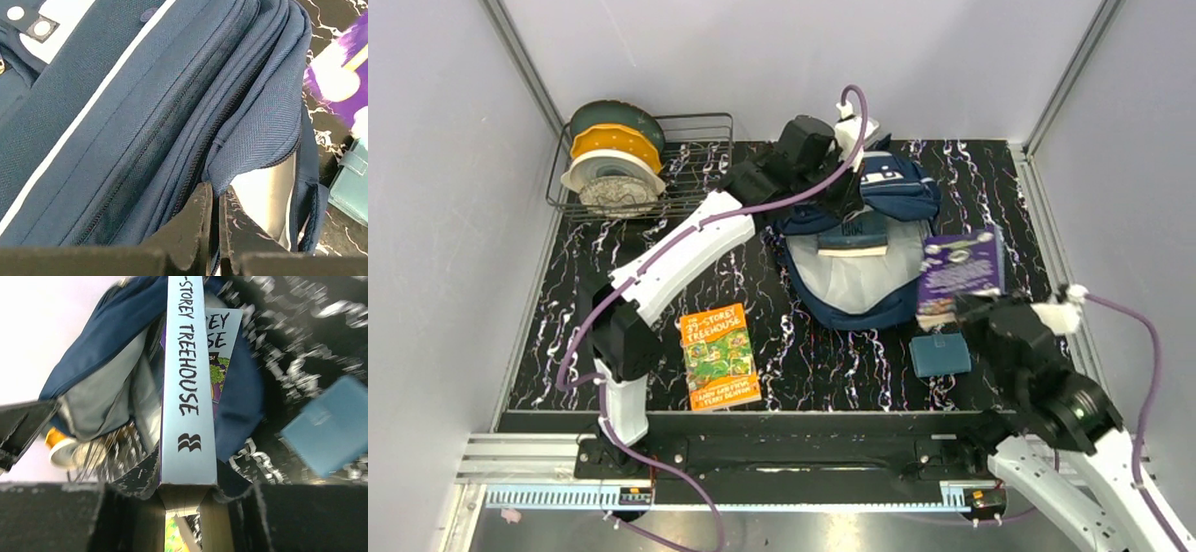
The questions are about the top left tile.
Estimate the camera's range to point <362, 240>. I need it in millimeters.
Approximately 414mm
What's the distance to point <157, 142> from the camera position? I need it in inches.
Approximately 6.6in
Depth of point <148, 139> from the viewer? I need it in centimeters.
Approximately 16.6cm
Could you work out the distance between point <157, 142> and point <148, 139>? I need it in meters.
Approximately 0.005m
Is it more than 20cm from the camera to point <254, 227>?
No
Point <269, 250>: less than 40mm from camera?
No
